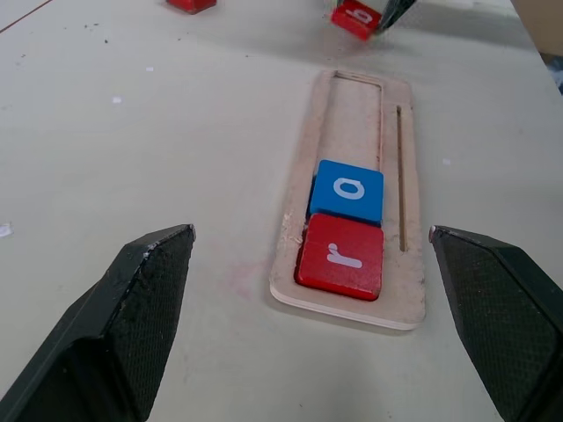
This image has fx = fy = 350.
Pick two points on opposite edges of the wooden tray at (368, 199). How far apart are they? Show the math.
Physical span ≈ 6.1 cm
Edges: (288, 183), (418, 209)
Span in pixels = √((418 − 288)² + (209 − 183)²) = 133 px
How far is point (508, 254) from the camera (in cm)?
7.4
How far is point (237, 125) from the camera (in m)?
0.195
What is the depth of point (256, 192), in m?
0.166
